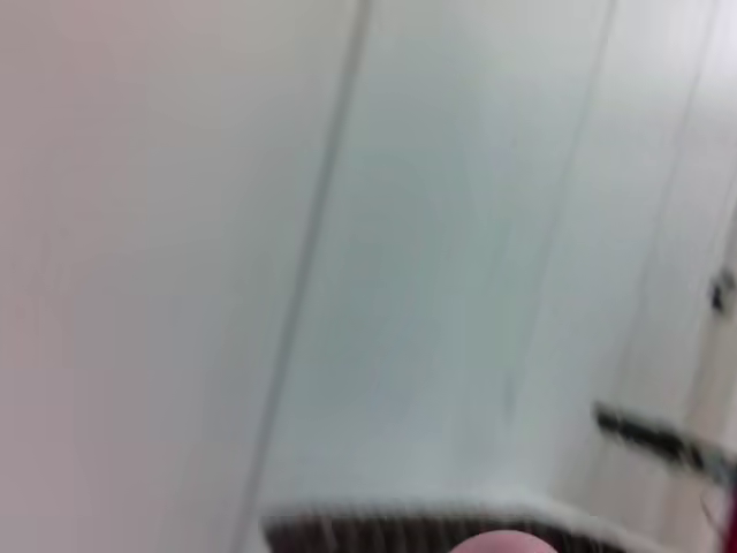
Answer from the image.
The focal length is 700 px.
Question: Under 42 centimeters from the camera, the spot at pixel (545,469)? True or false?
Answer: False

Question: What's the distance to the spot at pixel (75,486) from the camera position? (in centimeters) Reply in plain English.
Answer: The spot at pixel (75,486) sits about 36.0 centimeters away.

Question: Could you estimate how far the spot at pixel (265,213) is from the camera? (in centimeters) Reply in plain English.
Answer: That's 41.4 centimeters.

